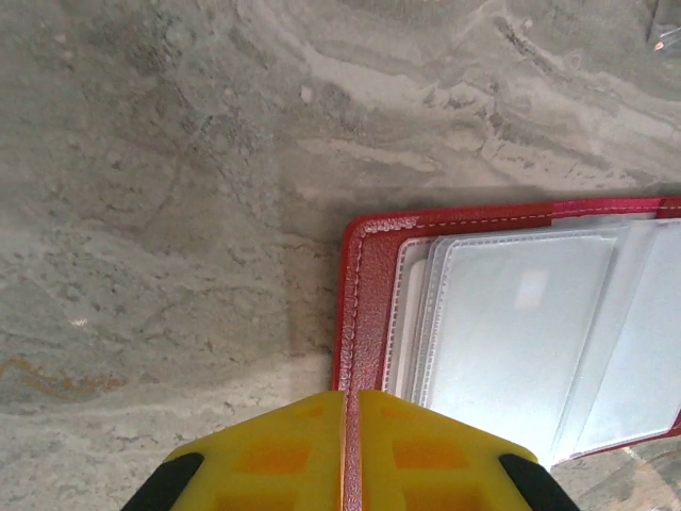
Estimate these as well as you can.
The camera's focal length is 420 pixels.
> Robot, how far forward along the gripper's pointing direction is the red cover near (x=375, y=236) from your fingertips? Report lengths in cm. Roughly is fine.
2
> Aligning with the red cover near (x=375, y=236). Lateral correction? Vertical correction? Report lengths in cm. Roughly is fine.
right: 1, up: 3
